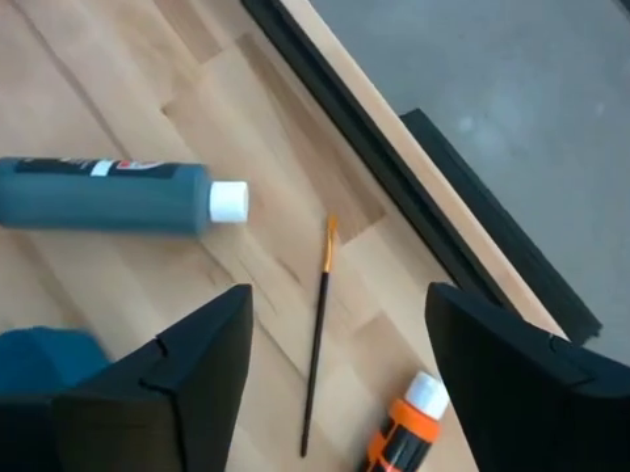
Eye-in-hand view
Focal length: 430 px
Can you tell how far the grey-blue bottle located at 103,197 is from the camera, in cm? About 26.8 cm from the camera.
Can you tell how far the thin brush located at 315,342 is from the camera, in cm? About 30.7 cm from the camera.
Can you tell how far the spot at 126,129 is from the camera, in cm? About 31.5 cm from the camera.
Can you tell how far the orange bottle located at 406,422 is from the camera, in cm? About 27.7 cm from the camera.
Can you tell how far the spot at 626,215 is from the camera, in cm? About 120.9 cm from the camera.
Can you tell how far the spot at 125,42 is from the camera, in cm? About 31.9 cm from the camera.
